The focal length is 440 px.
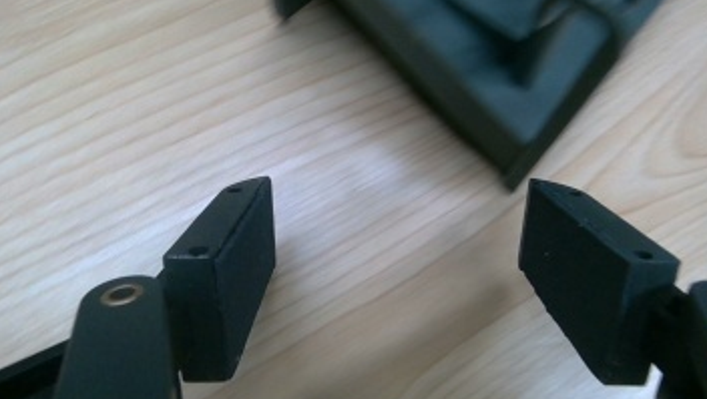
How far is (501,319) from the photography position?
0.364 ft

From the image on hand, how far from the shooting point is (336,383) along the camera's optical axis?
104mm

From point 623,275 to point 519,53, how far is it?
0.230 ft

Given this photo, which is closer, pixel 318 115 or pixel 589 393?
pixel 589 393

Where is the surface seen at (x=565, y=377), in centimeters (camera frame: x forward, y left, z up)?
(10.6, -5.2, -4.4)

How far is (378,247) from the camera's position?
0.117 meters

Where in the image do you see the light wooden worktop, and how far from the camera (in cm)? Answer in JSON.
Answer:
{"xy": [83, 95], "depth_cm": 13.1}

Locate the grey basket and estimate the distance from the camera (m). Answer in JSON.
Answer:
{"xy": [495, 47], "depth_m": 0.114}

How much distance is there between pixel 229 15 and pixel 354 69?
0.047 meters

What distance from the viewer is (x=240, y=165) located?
124mm

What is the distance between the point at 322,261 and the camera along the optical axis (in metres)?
0.115

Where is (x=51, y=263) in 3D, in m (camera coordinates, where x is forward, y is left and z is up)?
(0.111, 0.077, -0.016)

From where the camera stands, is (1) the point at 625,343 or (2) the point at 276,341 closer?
(1) the point at 625,343

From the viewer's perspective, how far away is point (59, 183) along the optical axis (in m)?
0.119

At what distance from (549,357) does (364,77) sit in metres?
0.095

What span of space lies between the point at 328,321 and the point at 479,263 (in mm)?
42

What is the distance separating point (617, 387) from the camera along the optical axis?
10.6cm

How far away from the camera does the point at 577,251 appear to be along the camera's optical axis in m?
0.076
